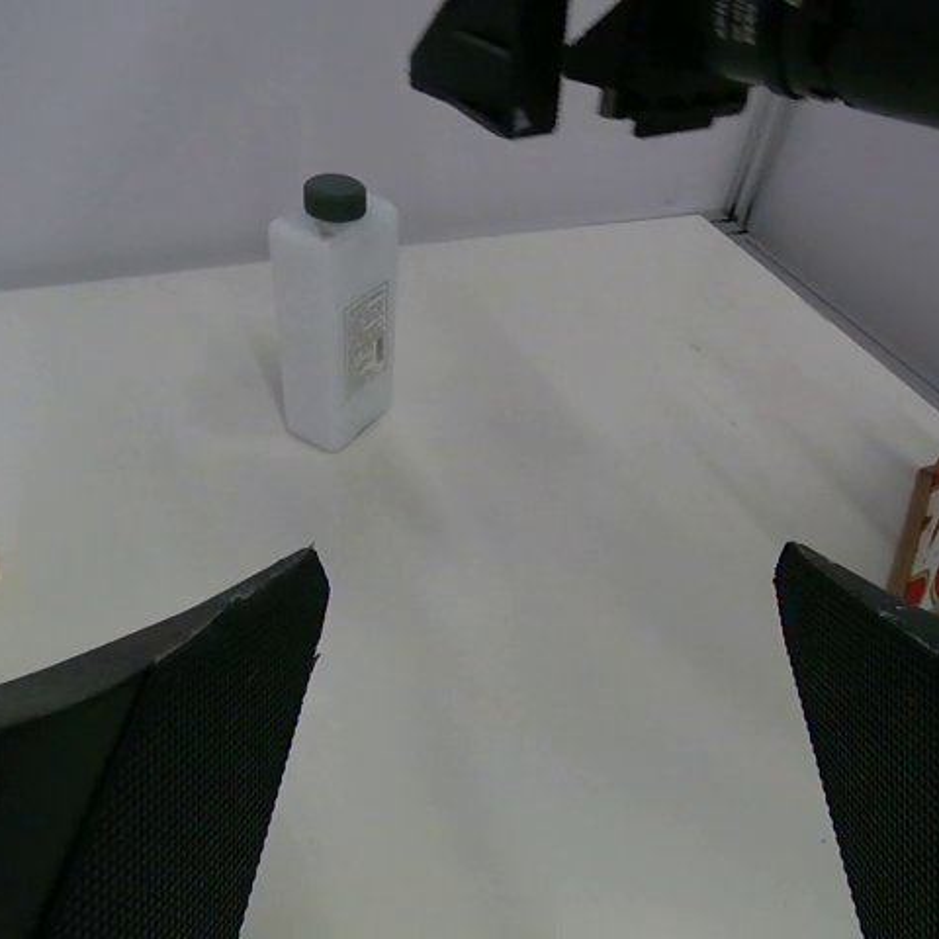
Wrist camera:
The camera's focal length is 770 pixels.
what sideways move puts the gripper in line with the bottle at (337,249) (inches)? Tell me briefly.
About 4.9 in left, I think.
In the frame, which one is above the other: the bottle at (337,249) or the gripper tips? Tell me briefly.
In the frame, the bottle at (337,249) is above the gripper tips.
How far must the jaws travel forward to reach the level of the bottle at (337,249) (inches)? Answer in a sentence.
I'd say 11.9 in.
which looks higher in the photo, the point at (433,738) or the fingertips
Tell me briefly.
The fingertips are higher in the photo.
